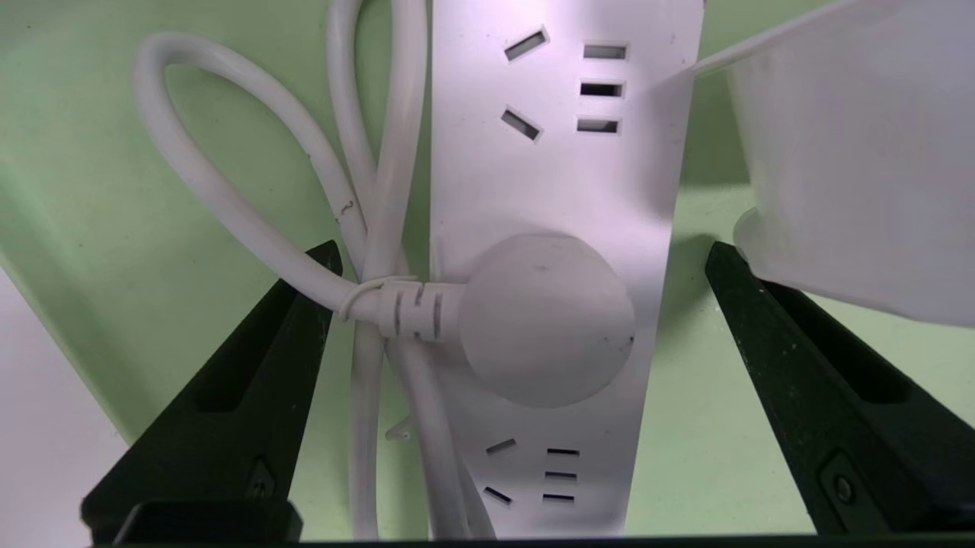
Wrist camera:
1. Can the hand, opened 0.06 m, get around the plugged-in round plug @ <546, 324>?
Yep
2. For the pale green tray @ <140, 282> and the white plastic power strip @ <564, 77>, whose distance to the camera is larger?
The pale green tray
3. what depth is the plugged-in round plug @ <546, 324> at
Around 0.086 m
